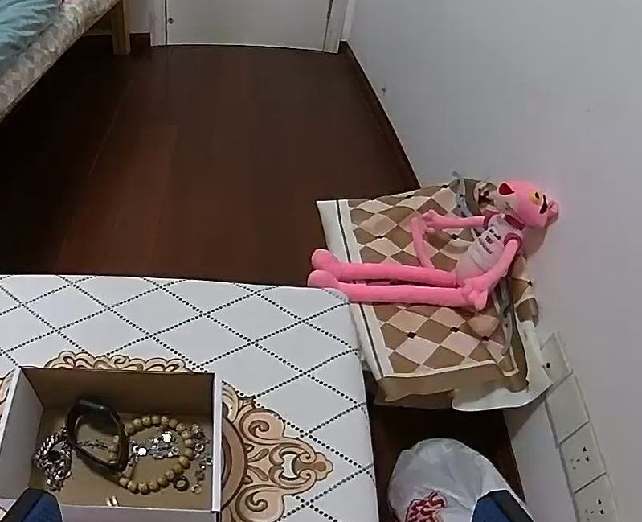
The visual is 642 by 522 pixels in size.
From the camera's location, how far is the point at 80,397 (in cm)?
39.2

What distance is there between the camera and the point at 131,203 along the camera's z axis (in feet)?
4.37

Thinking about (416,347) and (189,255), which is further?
(189,255)

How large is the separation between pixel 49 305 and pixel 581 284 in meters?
0.77

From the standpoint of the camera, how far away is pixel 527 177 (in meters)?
0.90

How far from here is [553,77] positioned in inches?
31.54

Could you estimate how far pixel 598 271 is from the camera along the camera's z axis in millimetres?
692

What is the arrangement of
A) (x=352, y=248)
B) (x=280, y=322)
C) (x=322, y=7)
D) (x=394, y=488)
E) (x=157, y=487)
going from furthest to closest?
(x=322, y=7) → (x=352, y=248) → (x=394, y=488) → (x=280, y=322) → (x=157, y=487)

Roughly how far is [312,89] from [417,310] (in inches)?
56.54

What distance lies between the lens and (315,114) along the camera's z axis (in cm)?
187.2

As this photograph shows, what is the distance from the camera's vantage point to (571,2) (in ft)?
2.35

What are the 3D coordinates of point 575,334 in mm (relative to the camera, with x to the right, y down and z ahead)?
(423, 103, 736)

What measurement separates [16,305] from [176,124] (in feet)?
4.33

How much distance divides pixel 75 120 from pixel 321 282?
1.32m

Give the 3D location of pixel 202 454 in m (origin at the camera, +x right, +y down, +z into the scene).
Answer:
(-0.103, 0.169, 0.403)

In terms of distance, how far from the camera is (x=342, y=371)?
49.6 centimetres

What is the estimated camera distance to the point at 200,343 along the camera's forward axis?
49.3 cm

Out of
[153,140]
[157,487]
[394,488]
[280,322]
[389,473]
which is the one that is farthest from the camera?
[153,140]

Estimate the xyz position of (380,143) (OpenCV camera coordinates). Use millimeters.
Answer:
(222, -436, 1790)

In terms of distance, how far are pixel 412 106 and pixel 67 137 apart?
3.823 feet

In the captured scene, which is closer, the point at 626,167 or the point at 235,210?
the point at 626,167

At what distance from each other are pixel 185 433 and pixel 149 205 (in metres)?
1.04

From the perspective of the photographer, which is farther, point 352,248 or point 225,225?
point 225,225
